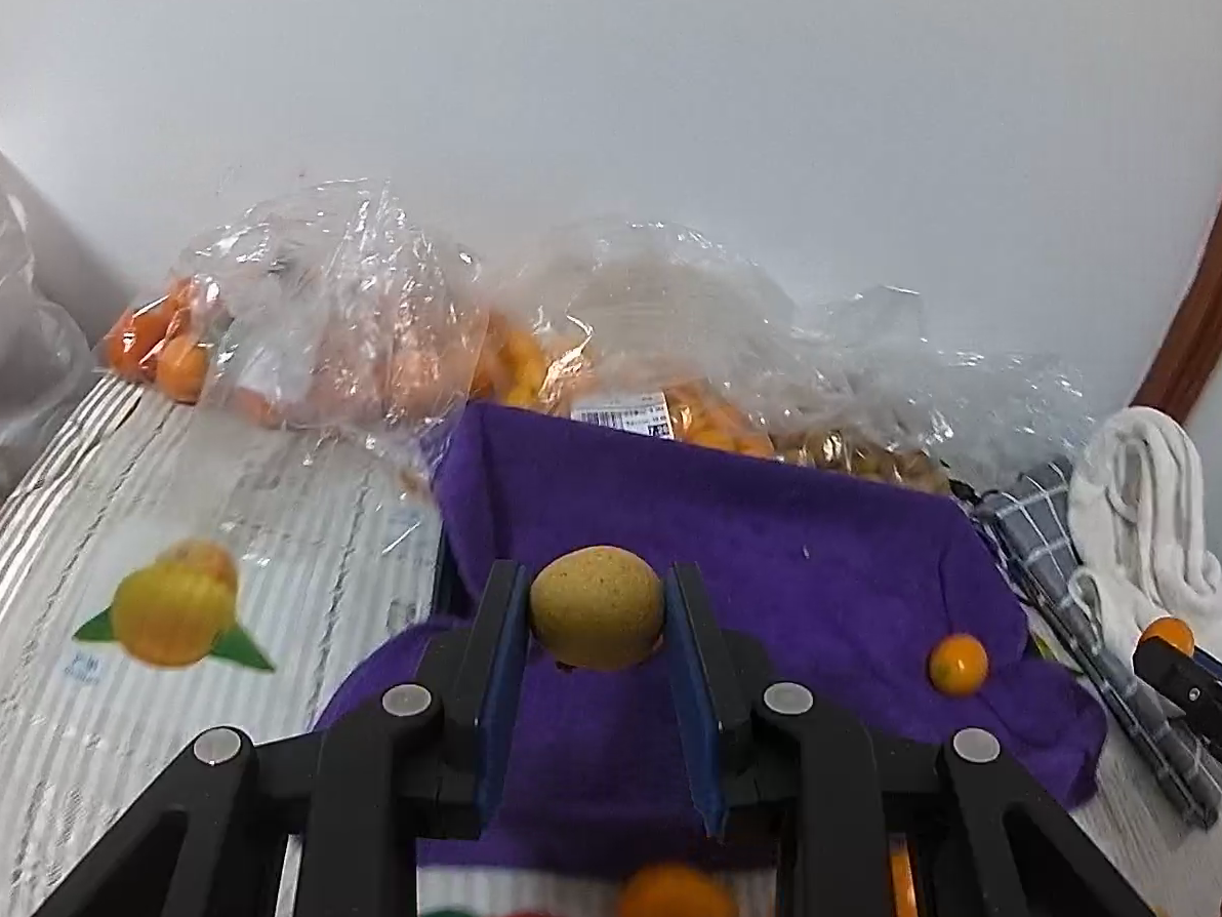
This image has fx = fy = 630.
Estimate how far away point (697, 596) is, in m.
0.105
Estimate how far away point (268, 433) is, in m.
0.302
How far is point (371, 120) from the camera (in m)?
0.356
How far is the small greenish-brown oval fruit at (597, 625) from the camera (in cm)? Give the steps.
Real size ~ 2.3 cm
Edge pixels: (597, 546), (597, 669)
Size in the image = 669 - 546 = 123 px
Depth = focal length * real size / size in the image = 630 * 2.3 / 123 = 11.8 cm
